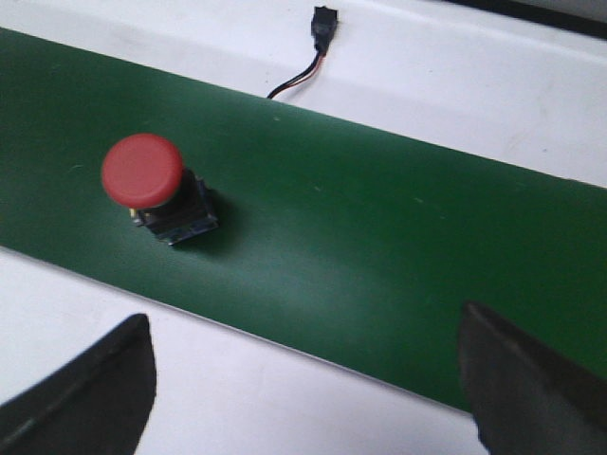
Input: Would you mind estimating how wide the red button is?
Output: 3.6 centimetres.
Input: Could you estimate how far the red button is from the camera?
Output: 21.0 centimetres.
